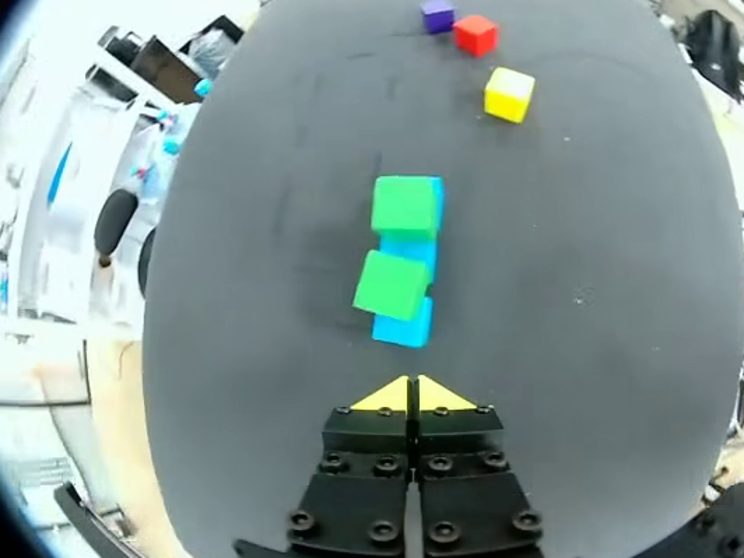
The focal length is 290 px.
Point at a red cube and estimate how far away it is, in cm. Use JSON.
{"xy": [474, 31], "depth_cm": 20.1}
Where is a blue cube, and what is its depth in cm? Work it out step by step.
Location: (403, 332)
Endpoints: (374, 322), (430, 322)
Span in the image = 430 − 374 = 56 px
True span ≈ 3.3 cm
Distance = focal length × true span ÷ span in the image = 290 × 3.3 ÷ 56 = 17.1 cm
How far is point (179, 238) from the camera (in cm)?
25.5
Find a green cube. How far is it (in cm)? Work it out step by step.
Location: (390, 290)
Endpoints: (384, 316), (400, 257)
Span in the image = √((400 − 384)² + (316 − 257)²) = 61 px
True span ≈ 3.0 cm
Distance = focal length × true span ÷ span in the image = 290 × 3.0 ÷ 61 = 14.3 cm
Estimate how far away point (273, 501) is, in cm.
19.1
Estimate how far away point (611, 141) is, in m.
0.19
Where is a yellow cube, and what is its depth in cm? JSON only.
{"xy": [508, 90], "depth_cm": 18.4}
